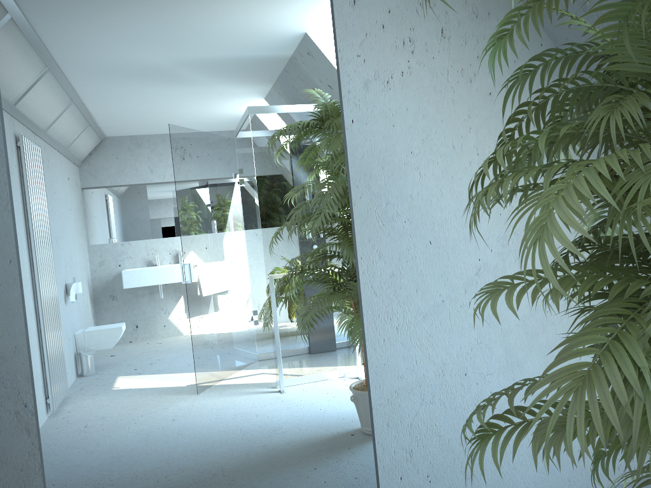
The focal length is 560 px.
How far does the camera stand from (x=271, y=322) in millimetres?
1960

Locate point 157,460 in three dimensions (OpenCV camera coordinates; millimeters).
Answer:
(-556, 716, 1865)

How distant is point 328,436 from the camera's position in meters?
2.02

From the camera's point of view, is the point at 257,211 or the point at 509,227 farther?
the point at 509,227

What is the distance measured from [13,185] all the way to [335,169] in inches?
41.2

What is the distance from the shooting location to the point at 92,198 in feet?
5.94

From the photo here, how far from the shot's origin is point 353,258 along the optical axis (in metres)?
2.04

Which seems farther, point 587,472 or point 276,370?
point 587,472

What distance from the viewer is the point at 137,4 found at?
1.84 m

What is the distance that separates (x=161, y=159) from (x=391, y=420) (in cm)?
123

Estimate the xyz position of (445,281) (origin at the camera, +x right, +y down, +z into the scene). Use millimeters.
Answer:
(449, 142, 2112)

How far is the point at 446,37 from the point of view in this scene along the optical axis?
211 cm

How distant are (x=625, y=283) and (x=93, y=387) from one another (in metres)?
1.56

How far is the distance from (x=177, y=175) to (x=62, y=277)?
49 centimetres

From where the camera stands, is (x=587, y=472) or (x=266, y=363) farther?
(x=587, y=472)

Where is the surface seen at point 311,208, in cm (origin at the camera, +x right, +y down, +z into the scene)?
(-5, -12, 200)

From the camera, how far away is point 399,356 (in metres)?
2.07

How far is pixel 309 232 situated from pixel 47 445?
3.55 feet

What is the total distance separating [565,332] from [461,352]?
0.46 m

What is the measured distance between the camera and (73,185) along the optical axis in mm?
1795

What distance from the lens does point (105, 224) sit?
1.82 meters
